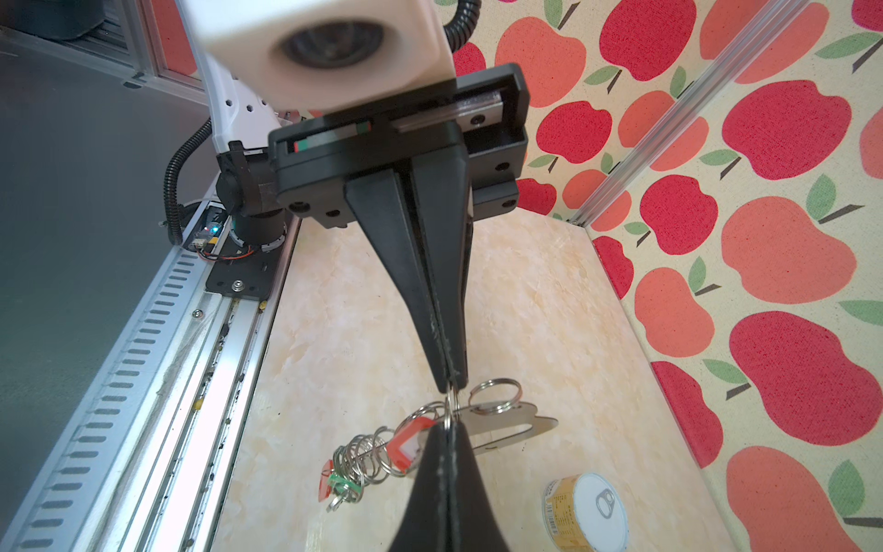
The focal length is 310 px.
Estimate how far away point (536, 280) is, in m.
0.65
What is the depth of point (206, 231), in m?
0.42
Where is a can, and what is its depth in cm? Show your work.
Pixel: (584, 510)
Endpoints: (542, 512), (625, 512)
Size in the image = 625 - 542 = 83 px
Physical size ≈ 9.5 cm
Distance from the camera = focal length · physical size / size in the image = 310 · 9.5 / 83 = 35.5 cm
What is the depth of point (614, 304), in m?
0.72
